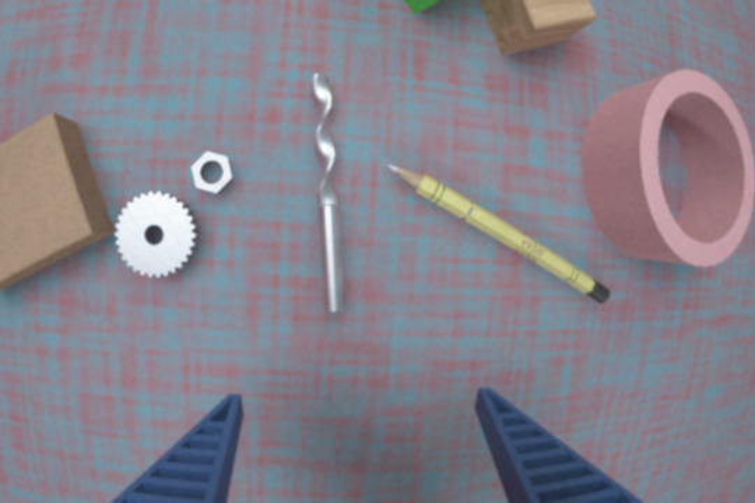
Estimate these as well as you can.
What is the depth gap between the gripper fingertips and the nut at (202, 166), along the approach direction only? Approx. 7.5 cm.
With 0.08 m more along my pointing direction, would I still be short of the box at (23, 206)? No
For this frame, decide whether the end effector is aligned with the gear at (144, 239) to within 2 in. No
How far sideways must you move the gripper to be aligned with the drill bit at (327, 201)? Maybe 1.1 cm to the left.
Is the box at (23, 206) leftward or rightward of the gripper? Looks like left.
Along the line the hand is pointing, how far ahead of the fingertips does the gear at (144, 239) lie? 5.6 cm along the approach axis.
